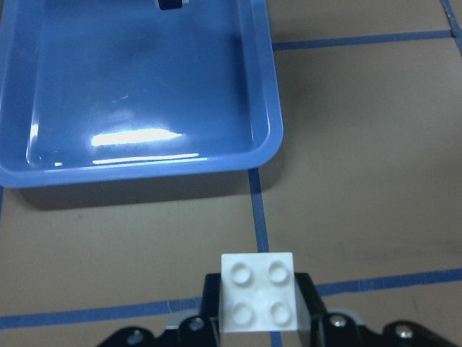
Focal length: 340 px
- Looking at the picture, what's the actual width of the block seen at (257, 300)?
- 31 mm.
